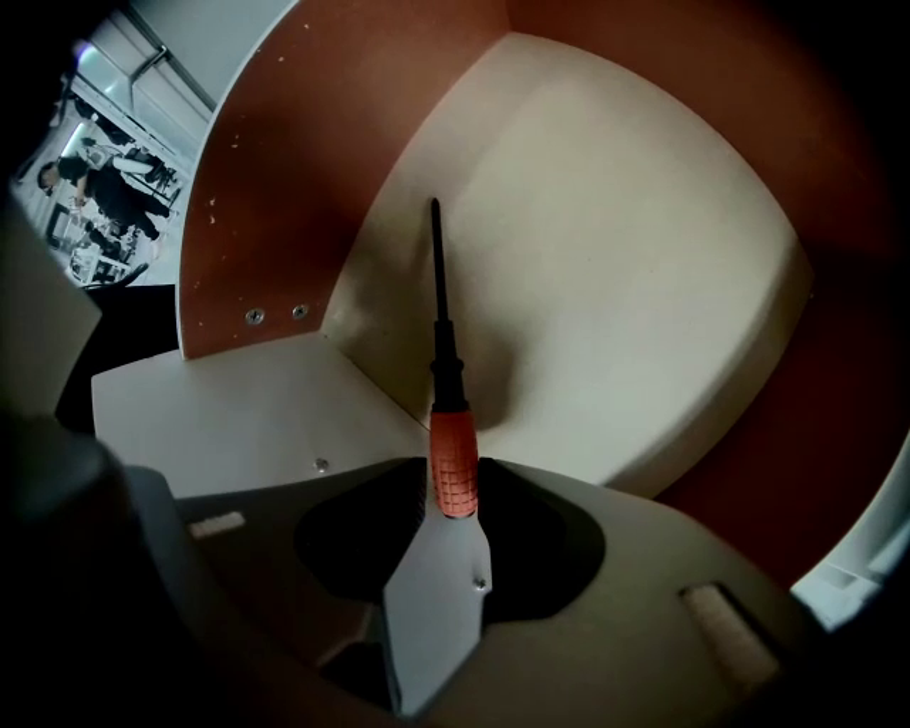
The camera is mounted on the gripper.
Please tell me the depth of the orange handle as seen from the camera.
=> 3 in
How about the orange handle, does it exceed 0.3 in across? Return a boolean.
=> true
